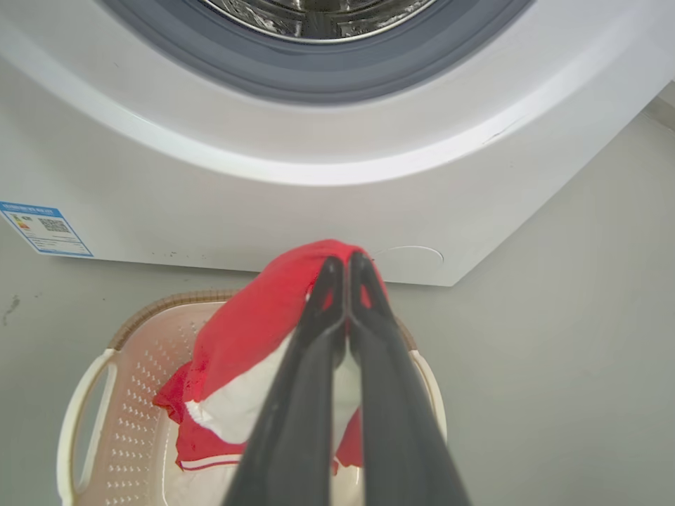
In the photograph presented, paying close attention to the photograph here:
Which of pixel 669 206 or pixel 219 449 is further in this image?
pixel 669 206

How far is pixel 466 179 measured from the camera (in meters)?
0.341

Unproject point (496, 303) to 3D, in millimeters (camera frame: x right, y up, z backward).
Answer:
(279, -89, -596)

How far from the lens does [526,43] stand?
24.6 centimetres

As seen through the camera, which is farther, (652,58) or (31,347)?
(31,347)

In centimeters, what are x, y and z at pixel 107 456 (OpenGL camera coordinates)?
(-19.9, -17.6, -30.5)

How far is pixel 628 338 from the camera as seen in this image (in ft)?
1.987

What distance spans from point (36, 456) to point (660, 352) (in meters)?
0.961

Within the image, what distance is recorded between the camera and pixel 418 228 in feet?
1.366

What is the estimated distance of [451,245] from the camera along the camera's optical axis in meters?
0.449

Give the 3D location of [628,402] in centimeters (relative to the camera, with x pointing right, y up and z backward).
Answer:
(48.2, -25.0, -53.9)

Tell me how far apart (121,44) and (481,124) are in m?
0.297

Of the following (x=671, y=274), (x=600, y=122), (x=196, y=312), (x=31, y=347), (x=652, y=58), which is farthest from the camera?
(x=671, y=274)

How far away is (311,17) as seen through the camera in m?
0.551

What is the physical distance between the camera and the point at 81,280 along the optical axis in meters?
0.492

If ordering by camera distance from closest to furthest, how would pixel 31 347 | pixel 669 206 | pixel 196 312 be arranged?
1. pixel 196 312
2. pixel 31 347
3. pixel 669 206

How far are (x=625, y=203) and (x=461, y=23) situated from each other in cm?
86.8

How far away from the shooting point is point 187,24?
0.248 m

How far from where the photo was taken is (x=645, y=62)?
0.765ft

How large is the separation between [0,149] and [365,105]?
33.1 cm

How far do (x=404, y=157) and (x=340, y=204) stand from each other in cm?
8.5

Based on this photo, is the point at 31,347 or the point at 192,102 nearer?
the point at 192,102

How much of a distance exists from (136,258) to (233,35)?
326 mm
